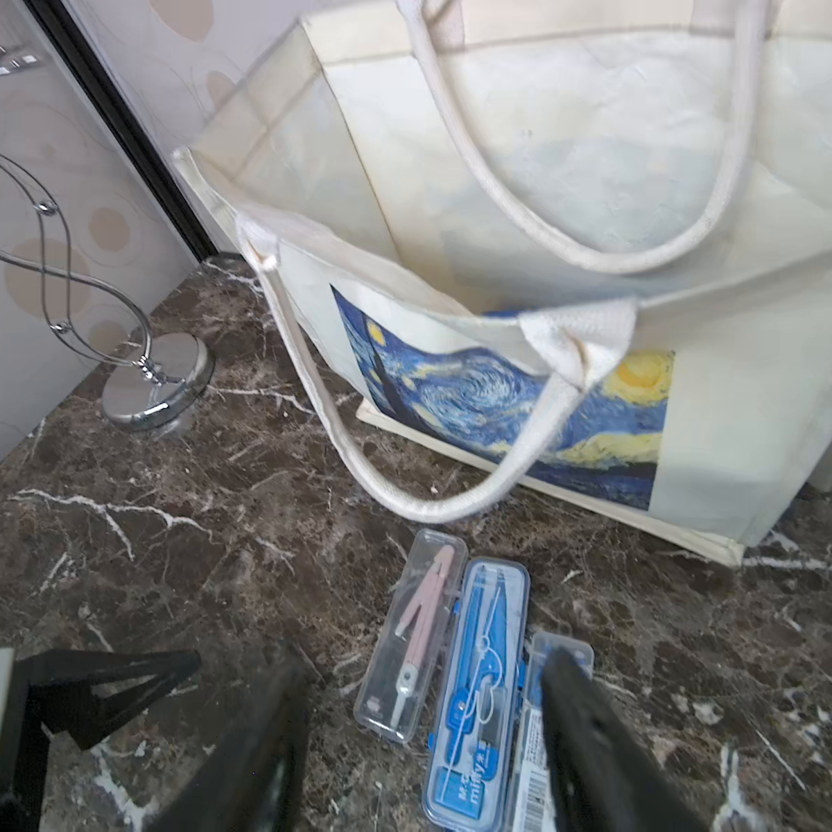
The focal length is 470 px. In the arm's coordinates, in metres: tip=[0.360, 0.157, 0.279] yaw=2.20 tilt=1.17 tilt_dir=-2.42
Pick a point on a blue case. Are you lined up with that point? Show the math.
Blue case: pixel (477, 706)
Going straight down, the gripper lands at: (512, 782)
Error right in the picture ~ -0.019 m
Error up in the picture ~ 0.039 m
Picture right, in the arm's axes = (cos(yaw), sin(yaw)) = (cos(2.20), sin(2.20)) = (-0.589, 0.808)
Picture up, in the arm's axes = (-sin(yaw), cos(yaw)) = (-0.808, -0.589)
Move = error right * picture right + error up * picture up = -0.019 * (-0.589, 0.808) + 0.039 * (-0.808, -0.589) = (-0.020, -0.038) m
Goal = tip + move = (0.360, 0.157) + (-0.020, -0.038) = (0.340, 0.119) m
Distance to move = sqrt((-0.020)**2 + (-0.038)**2) = 0.043 m
Lined up (within 0.02 m)? 0.043 >= 0.02, so no
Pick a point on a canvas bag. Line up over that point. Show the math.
Canvas bag: pixel (773, 177)
Going straight down, the gripper lands at: (512, 782)
Error right in the picture ~ 0.183 m
Error up in the picture ~ 0.236 m
Picture right, in the arm's axes = (cos(yaw), sin(yaw)) = (cos(2.20), sin(2.20)) = (-0.589, 0.808)
Picture up, in the arm's axes = (-sin(yaw), cos(yaw)) = (-0.808, -0.589)
Move = error right * picture right + error up * picture up = 0.183 * (-0.589, 0.808) + 0.236 * (-0.808, -0.589) = (-0.298, 0.009) m
Goal = tip + move = (0.360, 0.157) + (-0.298, 0.009) = (0.062, 0.166) m
Distance to move = sqrt((-0.298)**2 + 0.009**2) = 0.298 m
Lined up already (within 0.02 m)? 0.298 >= 0.02, so no
